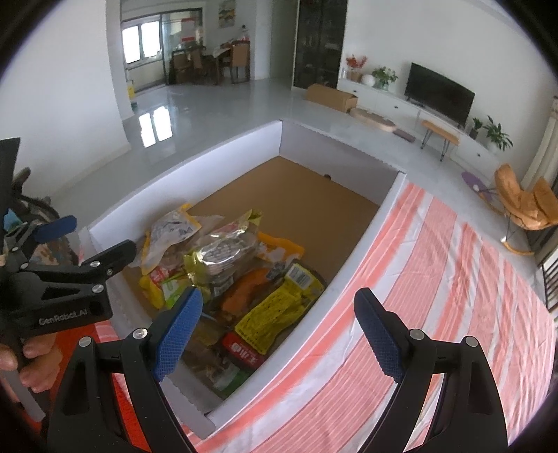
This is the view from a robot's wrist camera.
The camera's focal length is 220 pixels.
Depth-wise, how much farther is the spot at pixel (358, 100) than the spot at pixel (450, 175) in m? Round it. Digits only. -> 0.71
Locate a yellow packet with one point. -> (279, 314)
Quick one: depth of the large white-walled cardboard box at (363, 244) in m? Round it. Digits only. -> 0.21
What's the range from the camera to the yellow-green foil bag at (223, 258) in m? Round it. Digits only. -> 0.22
Please compare the spot at pixel (448, 246) and the spot at pixel (318, 73) and say which is nearer to the camera. -> spot at pixel (448, 246)
